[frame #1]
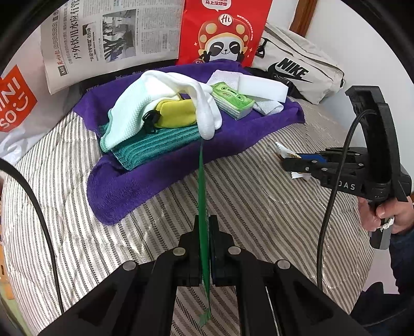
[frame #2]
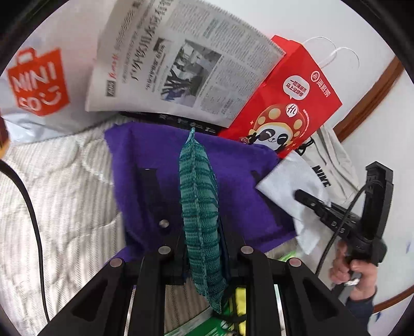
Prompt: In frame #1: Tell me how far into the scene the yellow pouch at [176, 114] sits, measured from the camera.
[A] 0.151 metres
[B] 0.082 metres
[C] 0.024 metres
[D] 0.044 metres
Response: A

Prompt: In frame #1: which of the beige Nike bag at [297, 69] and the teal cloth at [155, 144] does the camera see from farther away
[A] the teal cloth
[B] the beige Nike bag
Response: B

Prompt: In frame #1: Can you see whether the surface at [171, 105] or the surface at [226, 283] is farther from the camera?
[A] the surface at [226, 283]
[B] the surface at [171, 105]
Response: B

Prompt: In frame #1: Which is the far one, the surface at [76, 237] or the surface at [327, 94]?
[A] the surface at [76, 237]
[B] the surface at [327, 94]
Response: B

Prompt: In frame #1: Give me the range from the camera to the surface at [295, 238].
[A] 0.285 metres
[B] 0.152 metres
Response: B

